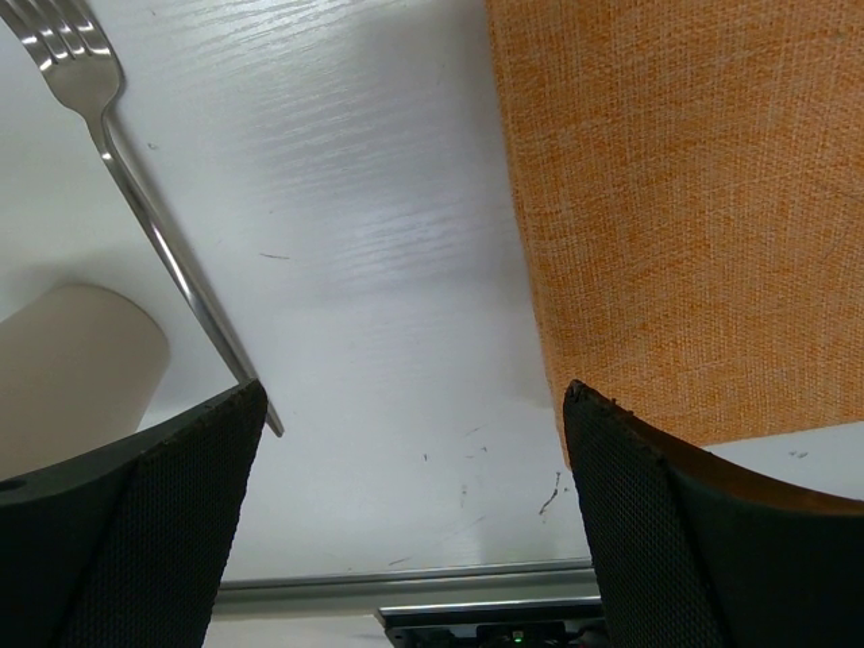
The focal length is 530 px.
- Where does the silver metal fork at column 74, row 68 sit laterally compared with the fingertips in cm?
- 11.0 centimetres left
- How much lateral travel brings the tool tip in line with the orange woven cloth at column 648, row 203 in cm?
- 7.5 centimetres right
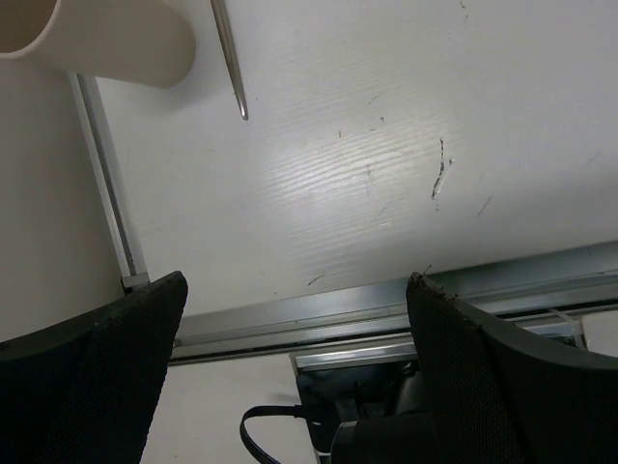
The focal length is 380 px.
- Where does the cup at column 98, row 34 sit laterally compared with the fingertips in cm?
- 11.6 centimetres left
- How much lateral travel brings the tool tip in line with the metal rail at column 386, row 304 in cm?
- 6.3 centimetres right
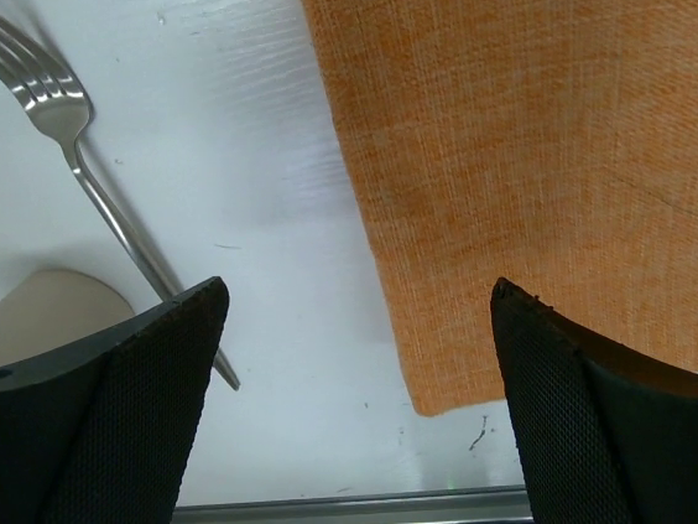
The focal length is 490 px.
- Where does the steel fork at column 76, row 152 sit laterally compared with the fingertips in cm?
- 11.4 centimetres left
